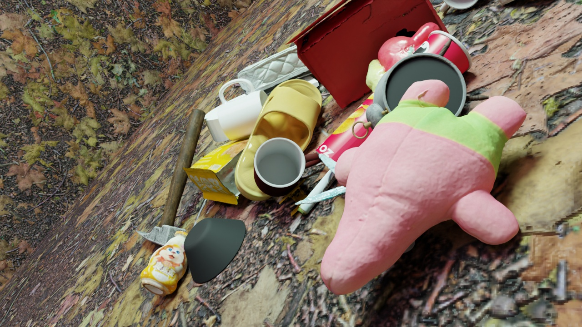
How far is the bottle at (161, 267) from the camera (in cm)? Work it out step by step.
Edge pixels: (186, 233), (150, 291)
Physical span parallel to the image plane ≈ 11.9 cm
Span in the image = √((186 − 150)² + (291 − 233)²) = 68 px
Focal length ≈ 420 px
Distance from the camera = focal length × physical span / span in the image = 420 × 11.9 / 68 = 73.5 cm
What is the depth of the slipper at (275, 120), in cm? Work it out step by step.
Edge pixels: (305, 81), (251, 200)
Physical span parallel to the image plane ≈ 22.5 cm
Span in the image = √((305 − 251)² + (200 − 81)²) = 131 px
Distance from the camera = focal length × physical span / span in the image = 420 × 22.5 / 131 = 72.1 cm
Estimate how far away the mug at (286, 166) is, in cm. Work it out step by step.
Edge pixels: (254, 161), (320, 161)
Physical span parallel to the image plane ≈ 9.9 cm
Span in the image = 320 − 254 = 66 px
Distance from the camera = focal length × physical span / span in the image = 420 × 9.9 / 66 = 63.0 cm
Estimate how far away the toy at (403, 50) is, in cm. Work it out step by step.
Edge pixels: (366, 84), (432, 22)
Physical span parallel to the image plane ≈ 13.6 cm
Span in the image = √((432 − 366)² + (84 − 22)²) = 91 px
Distance from the camera = focal length × physical span / span in the image = 420 × 13.6 / 91 = 62.8 cm
